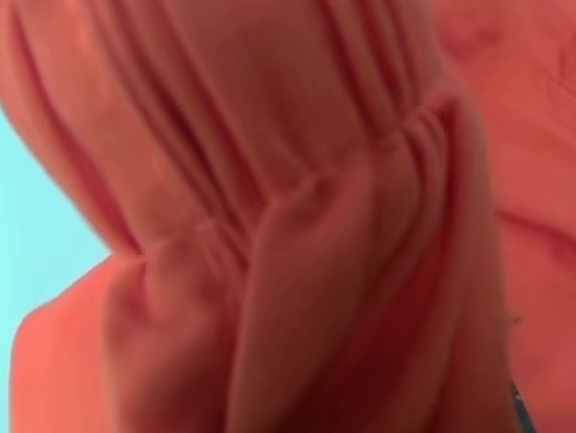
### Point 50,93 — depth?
0.090 metres

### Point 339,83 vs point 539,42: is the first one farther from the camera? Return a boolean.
false

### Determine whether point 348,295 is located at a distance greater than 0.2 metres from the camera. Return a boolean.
false

